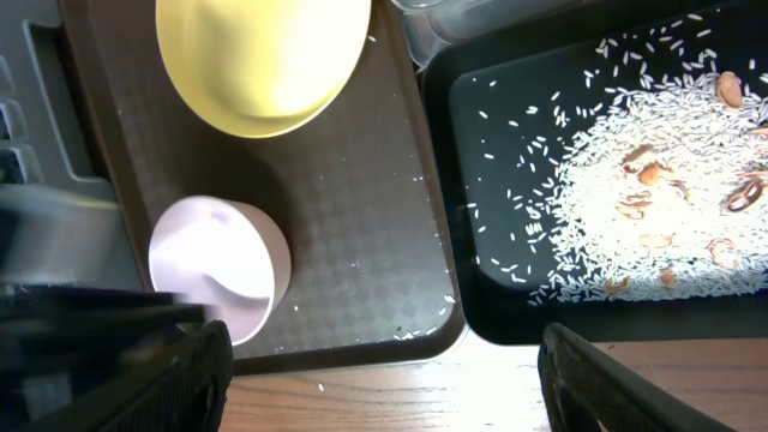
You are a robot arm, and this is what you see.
For alignment with the yellow plate at pixel [262, 54], the direction of travel is left.
I need to move sideways to line up with the shallow black tray at pixel [534, 55], and the move is 3.8 inches to the right.
Going by the hand-eye camera, the hand must shift toward the yellow plate at pixel [262, 54] up.
The axial distance from the jaws to the yellow plate at pixel [262, 54] is 10.2 inches.
To point right at the shallow black tray at pixel [534, 55], the image-frame shift for the gripper is up.
The forward distance from the fingertips along the approach axis to the brown tray at pixel [340, 178] is 8.5 inches.
Projected onto the approach axis, the distance from the fingertips to the shallow black tray at pixel [534, 55] comes to 7.7 inches.
To line up with the brown tray at pixel [340, 178], the gripper must shift left.
